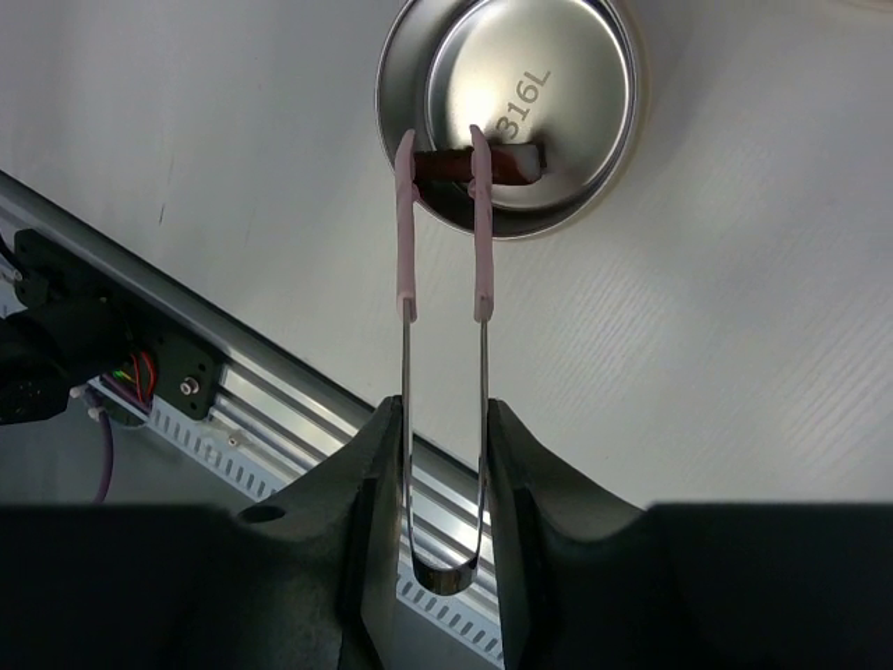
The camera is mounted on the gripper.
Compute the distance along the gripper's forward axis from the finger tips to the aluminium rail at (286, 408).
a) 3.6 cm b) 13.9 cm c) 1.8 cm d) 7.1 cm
b

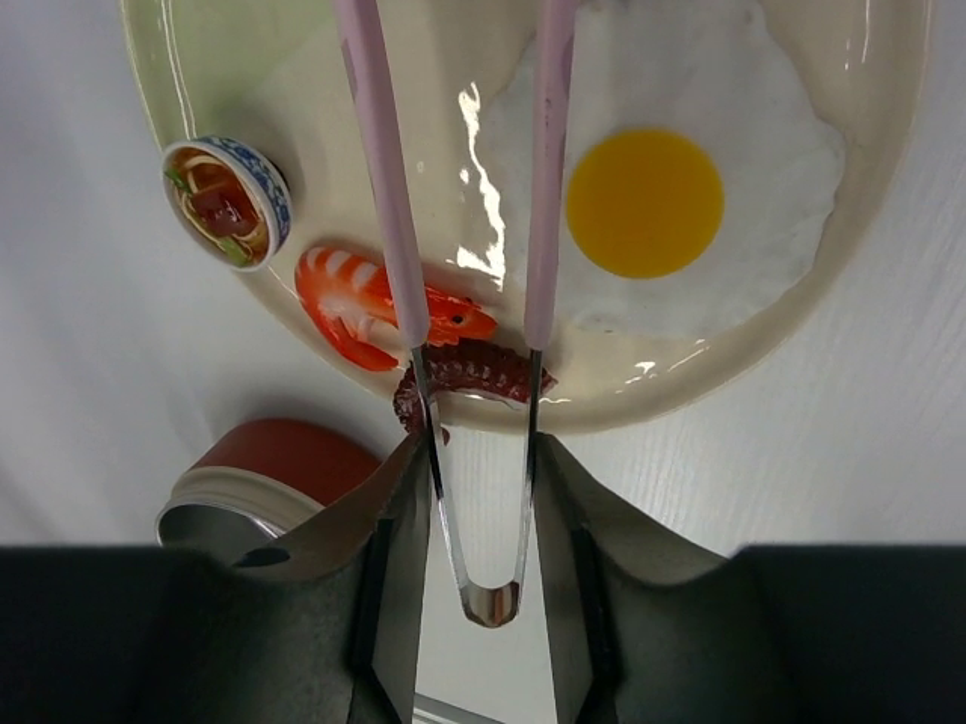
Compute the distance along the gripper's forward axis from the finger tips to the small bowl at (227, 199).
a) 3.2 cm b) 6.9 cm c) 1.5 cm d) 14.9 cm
b

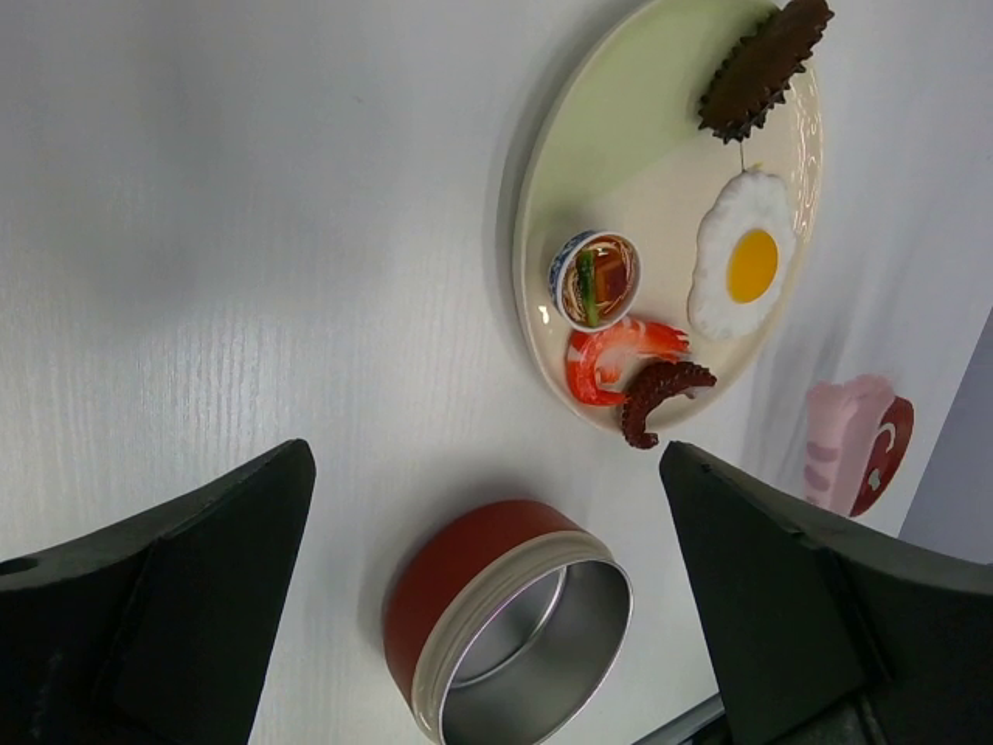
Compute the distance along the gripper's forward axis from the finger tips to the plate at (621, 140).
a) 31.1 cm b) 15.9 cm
b

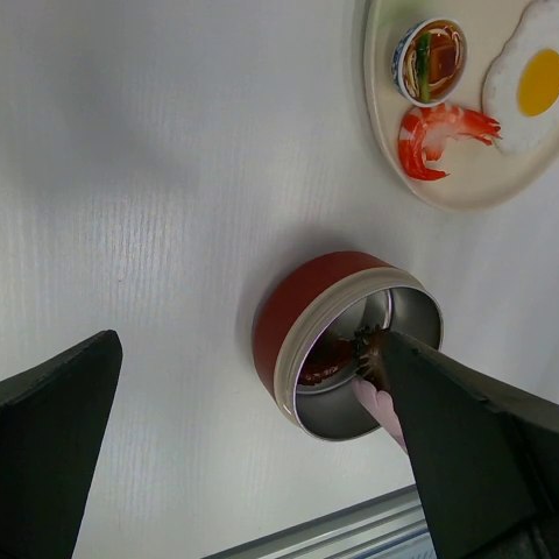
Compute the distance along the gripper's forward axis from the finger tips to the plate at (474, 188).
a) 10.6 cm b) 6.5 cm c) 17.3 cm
c

